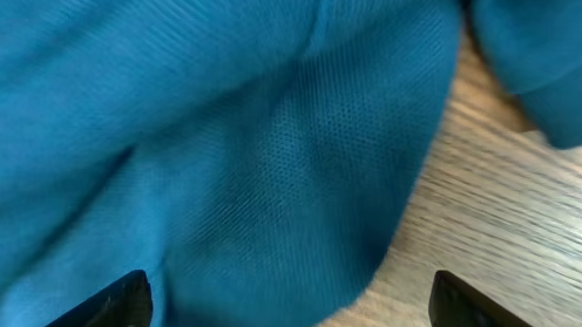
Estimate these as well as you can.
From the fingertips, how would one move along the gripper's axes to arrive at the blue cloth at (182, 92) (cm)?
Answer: 2.0 cm left, 5.1 cm up, 0.0 cm back
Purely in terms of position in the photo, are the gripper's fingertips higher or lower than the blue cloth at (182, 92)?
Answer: lower
